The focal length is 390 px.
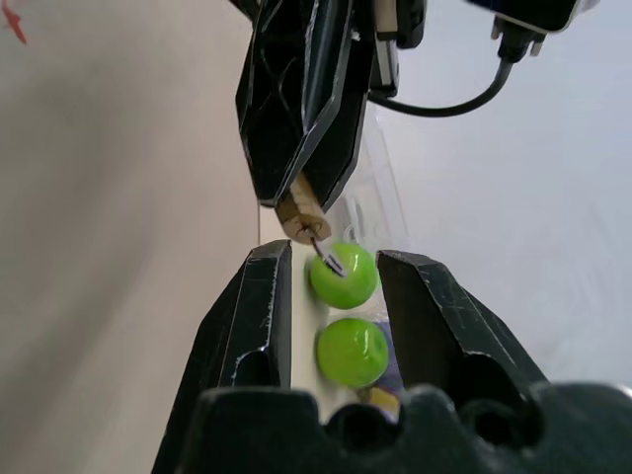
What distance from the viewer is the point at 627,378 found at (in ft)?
1.739

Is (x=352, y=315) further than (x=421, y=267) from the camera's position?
Yes

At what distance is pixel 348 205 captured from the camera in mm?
473

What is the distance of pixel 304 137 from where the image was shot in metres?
0.091

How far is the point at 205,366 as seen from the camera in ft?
0.209

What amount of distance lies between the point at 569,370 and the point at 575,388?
61.8 cm

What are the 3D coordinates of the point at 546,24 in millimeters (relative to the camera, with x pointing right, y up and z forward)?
(78, 70, 127)

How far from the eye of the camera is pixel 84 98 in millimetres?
189

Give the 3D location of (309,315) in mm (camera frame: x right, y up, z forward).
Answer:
(-1, -79, 389)

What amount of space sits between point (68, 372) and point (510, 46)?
21.1 cm

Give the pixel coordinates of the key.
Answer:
(327, 258)

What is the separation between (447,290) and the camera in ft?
0.239

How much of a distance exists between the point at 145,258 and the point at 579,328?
614mm

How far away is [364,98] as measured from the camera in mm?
139

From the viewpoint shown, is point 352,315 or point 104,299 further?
point 352,315

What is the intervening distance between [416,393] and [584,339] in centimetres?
63.8

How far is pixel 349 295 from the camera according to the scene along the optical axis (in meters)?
0.383

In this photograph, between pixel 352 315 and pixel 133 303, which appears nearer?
pixel 133 303
